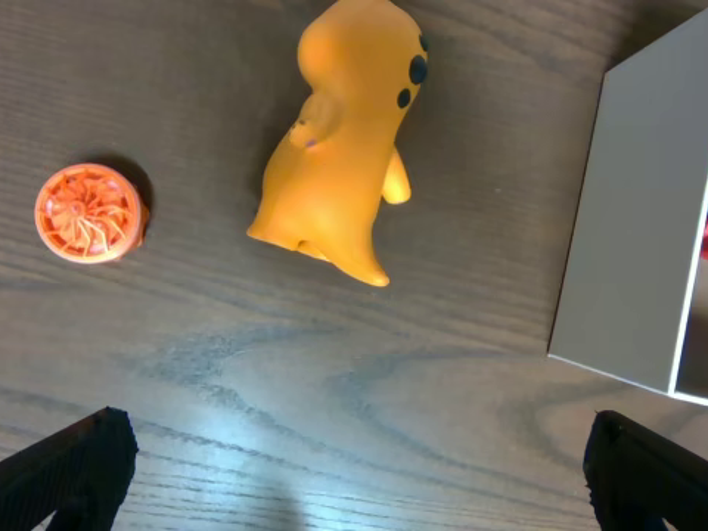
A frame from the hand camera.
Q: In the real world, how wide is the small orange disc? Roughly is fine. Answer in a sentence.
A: The real-world width of the small orange disc is close to 52 mm.
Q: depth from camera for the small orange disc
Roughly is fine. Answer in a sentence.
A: The camera sees the small orange disc at a depth of 245 mm.
